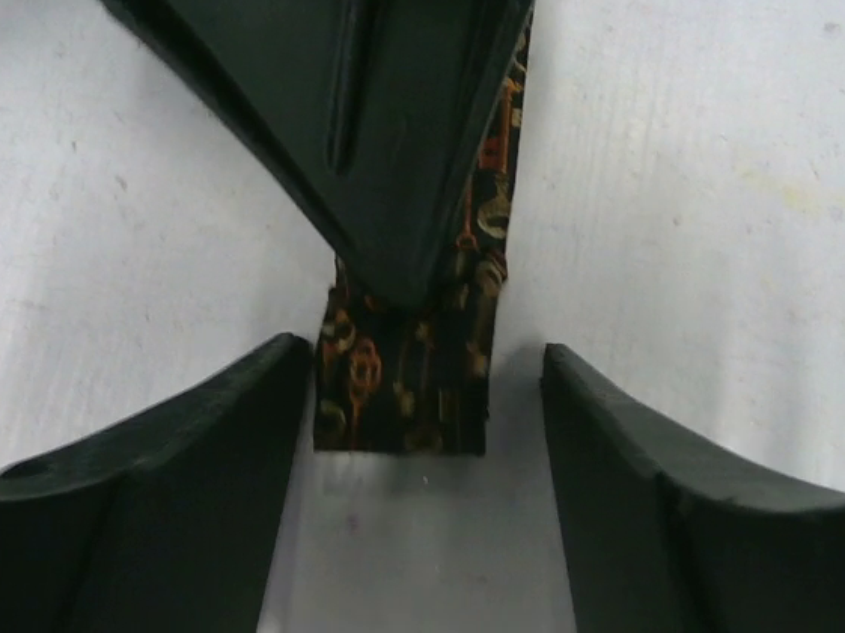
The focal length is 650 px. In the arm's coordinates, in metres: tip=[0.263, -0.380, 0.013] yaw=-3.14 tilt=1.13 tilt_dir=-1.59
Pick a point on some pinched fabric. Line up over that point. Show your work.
Pinched fabric: pixel (405, 360)
Going straight down, the gripper lands at: (421, 353)
Error right in the image ≈ -0.003 m
Error up in the image ≈ -0.002 m
Image right, in the arm's axes = (cos(yaw), sin(yaw)) = (cos(-3.14), sin(-3.14)) = (-1.000, -0.002)
Image up, in the arm's axes = (-sin(yaw), cos(yaw)) = (0.002, -1.000)
Move = error right × image right + error up × image up = -0.003 × (-1.000, -0.002) + (-0.002) × (0.002, -1.000) = (0.003, 0.002) m
Goal = tip + move = (0.263, -0.380) + (0.003, 0.002) = (0.266, -0.378) m
Distance to move = √(0.003² + 0.002²) = 0.004 m
Lined up to begin with (within 0.02 m)? 0.004 < 0.02, so yes
